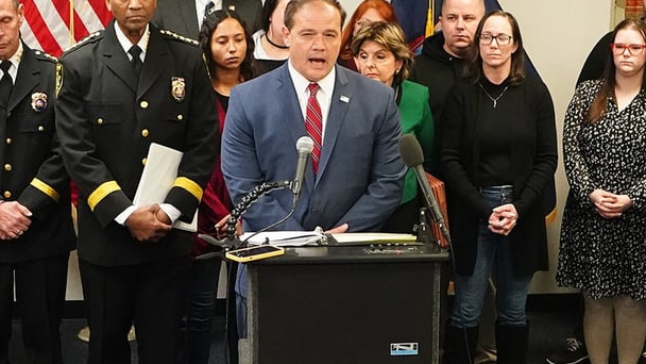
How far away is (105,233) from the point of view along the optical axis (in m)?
3.83

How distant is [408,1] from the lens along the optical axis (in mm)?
5748

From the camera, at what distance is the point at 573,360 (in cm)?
531

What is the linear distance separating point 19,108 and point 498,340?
2124 millimetres

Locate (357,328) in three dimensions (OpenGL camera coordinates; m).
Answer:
(0.09, -0.40, -2.95)

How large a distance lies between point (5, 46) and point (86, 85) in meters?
0.39

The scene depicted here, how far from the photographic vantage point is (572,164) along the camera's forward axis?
466cm

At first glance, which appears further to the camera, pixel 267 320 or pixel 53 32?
pixel 53 32

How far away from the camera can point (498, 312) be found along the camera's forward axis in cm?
452

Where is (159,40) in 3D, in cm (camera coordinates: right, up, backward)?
(-58, 50, -389)

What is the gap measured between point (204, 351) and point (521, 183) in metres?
1.44

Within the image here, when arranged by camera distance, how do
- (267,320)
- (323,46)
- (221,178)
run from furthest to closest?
(221,178) → (323,46) → (267,320)

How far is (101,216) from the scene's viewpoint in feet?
12.3

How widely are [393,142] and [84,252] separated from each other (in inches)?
46.0

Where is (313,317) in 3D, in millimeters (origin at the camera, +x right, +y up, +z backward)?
(-24, -364, -2929)

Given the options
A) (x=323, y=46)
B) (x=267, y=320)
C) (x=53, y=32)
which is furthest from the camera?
(x=53, y=32)

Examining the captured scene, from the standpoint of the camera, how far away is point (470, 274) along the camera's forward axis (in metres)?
4.42

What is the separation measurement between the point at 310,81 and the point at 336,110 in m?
0.13

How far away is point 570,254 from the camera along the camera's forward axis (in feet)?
15.8

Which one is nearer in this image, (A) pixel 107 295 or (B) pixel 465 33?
(A) pixel 107 295

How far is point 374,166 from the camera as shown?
3.70 meters

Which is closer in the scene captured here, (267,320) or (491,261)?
(267,320)

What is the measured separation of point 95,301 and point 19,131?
0.68m
